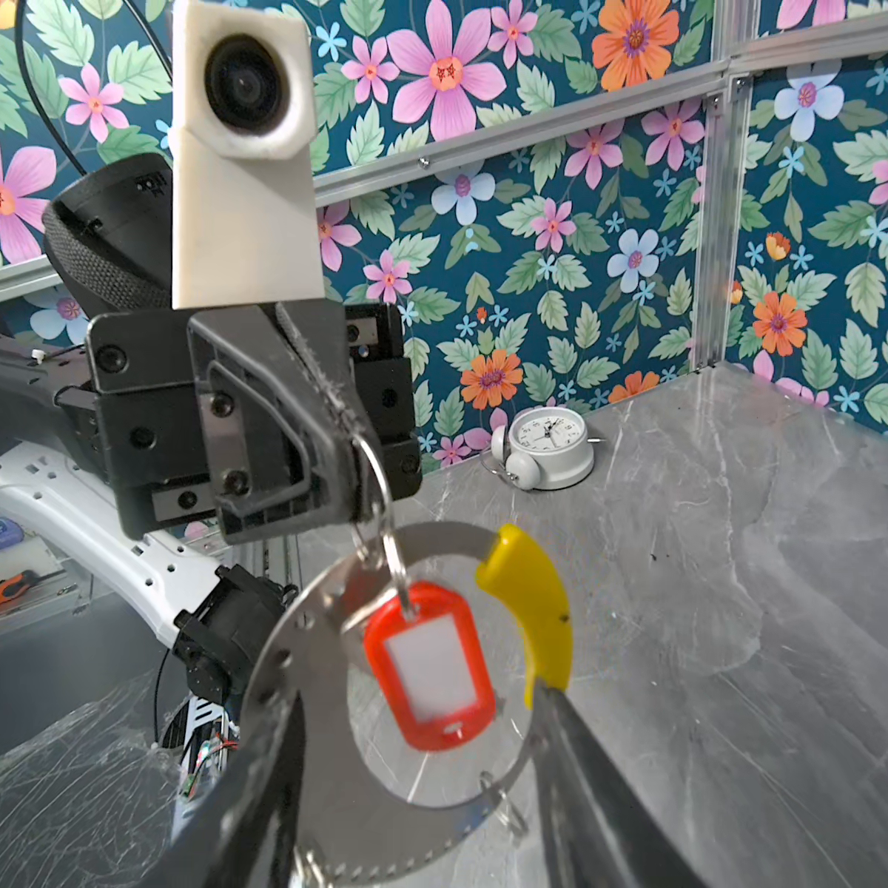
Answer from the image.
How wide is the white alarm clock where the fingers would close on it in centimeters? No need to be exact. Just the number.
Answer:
12
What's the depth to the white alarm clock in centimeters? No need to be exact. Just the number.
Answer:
65
